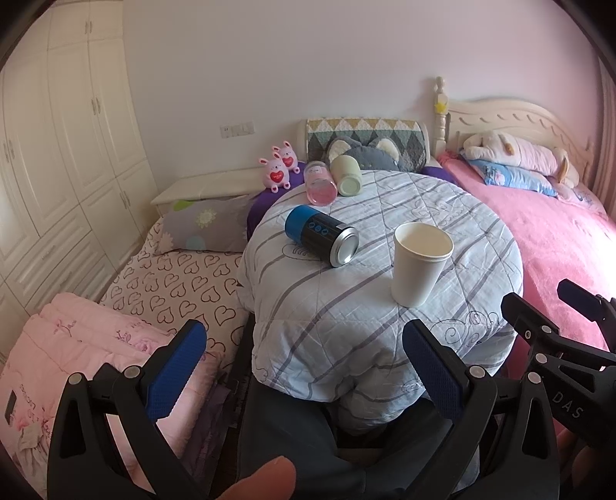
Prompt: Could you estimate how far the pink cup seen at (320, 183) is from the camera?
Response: ~49.7 cm

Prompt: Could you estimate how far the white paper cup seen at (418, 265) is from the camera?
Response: ~23.5 cm

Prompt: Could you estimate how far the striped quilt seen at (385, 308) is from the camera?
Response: ~28.8 cm

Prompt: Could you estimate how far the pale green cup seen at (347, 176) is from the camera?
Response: ~51.4 cm

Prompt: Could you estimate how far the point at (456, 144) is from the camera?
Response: ~114.4 cm

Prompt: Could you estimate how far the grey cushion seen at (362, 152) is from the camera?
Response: ~107.1 cm

